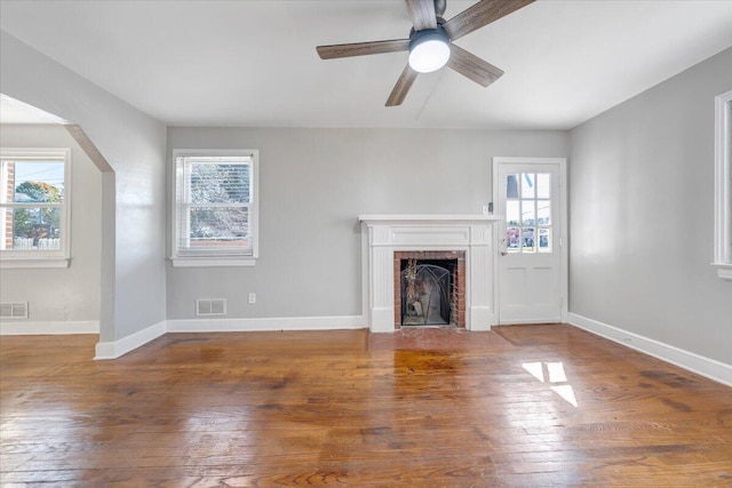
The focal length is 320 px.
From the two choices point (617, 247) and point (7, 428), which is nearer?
point (7, 428)

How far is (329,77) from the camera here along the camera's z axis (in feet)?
8.90

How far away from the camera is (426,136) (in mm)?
4031

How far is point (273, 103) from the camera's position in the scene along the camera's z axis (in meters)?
3.24

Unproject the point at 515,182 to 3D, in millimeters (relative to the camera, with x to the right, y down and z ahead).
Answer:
(1931, -799, 4109)

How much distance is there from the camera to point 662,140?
288 centimetres

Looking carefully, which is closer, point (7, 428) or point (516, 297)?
point (7, 428)

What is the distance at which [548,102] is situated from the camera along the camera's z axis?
3254mm

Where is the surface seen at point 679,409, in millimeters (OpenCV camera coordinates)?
(2035, 1075, 2059)

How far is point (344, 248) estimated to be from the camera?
3.99m

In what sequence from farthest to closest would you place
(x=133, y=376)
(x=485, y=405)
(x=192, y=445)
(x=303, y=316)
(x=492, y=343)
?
(x=303, y=316), (x=492, y=343), (x=133, y=376), (x=485, y=405), (x=192, y=445)

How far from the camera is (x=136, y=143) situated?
3.41m

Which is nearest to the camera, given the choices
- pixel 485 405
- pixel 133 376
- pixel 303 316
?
pixel 485 405

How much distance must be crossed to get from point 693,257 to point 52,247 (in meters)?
6.57

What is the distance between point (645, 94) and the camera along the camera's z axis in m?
3.04

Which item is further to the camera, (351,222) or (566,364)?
(351,222)

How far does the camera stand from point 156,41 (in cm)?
223

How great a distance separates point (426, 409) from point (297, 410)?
0.84 m

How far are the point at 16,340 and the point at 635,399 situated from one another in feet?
19.5

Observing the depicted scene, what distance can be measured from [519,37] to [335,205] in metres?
2.49

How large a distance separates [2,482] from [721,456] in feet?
11.7

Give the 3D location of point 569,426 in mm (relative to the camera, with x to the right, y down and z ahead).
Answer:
(1214, 1094, 1898)

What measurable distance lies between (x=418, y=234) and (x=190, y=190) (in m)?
2.87
